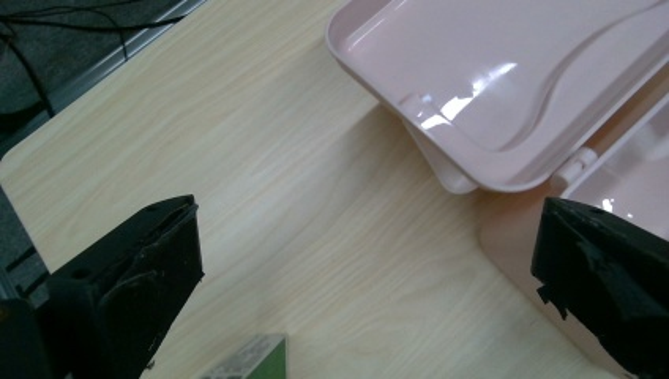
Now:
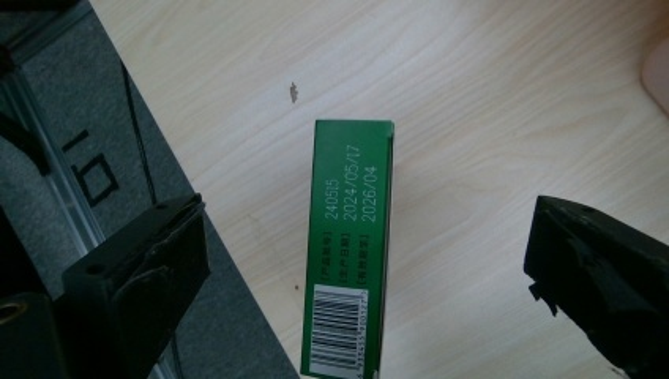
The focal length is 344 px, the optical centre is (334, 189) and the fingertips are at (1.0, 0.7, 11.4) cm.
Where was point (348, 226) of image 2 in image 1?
out of view
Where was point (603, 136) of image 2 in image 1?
[461, 294]
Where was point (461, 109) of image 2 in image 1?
[343, 280]
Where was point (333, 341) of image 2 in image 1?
out of view
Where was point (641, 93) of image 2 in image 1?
[482, 256]
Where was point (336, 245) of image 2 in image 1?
out of view
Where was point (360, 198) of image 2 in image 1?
out of view
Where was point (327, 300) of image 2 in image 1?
out of view
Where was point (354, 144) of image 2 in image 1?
out of view
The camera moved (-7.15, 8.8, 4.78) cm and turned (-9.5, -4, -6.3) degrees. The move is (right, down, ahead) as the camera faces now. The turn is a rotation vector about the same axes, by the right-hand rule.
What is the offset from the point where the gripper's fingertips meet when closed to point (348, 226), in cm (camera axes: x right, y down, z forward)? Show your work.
Same point in image 1: out of view, so can't triangulate
Depth by eye: about 11.9 cm
Right of the camera = (x - centre x) * depth / focal length = (348 - 334) * 11.9 / 344 = 0.5 cm
Down from the camera = (y - centre y) * depth / focal length = (226 - 189) * 11.9 / 344 = 1.3 cm
Offset = (right, down, depth) - fingertips = (0.5, 1.3, 11.9) - (1.0, 0.7, 11.4) = (-0.5, 0.6, 0.5) cm
Is that point where the fingertips would close? yes
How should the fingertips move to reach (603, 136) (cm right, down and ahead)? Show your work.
Same point in image 1: (461, 294)
Lens distortion: small
Corrected for the turn = (461, 294) rotated by (9.5, 4, 6.3) degrees = (474, 250)
Shift in x = 474 - 603 = -129 px
Pixels from centre = 474 - 334 = 140 px
Depth = (focal length * move right - pixels from centre * move ahead) / shift = (344 * (-7.15) - 140 * 4.78) / (-129) = (-2459.6 - 669.2) / (-129) = -3128.8 / (-129) = 24.3 cm
Right of the camera: about 19.3 cm
Down from the camera: about -3.8 cm
Offset = (right, down, depth) - fingertips = (19.3, -3.8, 24.3) - (1.0, 0.7, 11.4) = (18.3, -4.5, 12.9) cm
Is that point where the fingertips would close? no
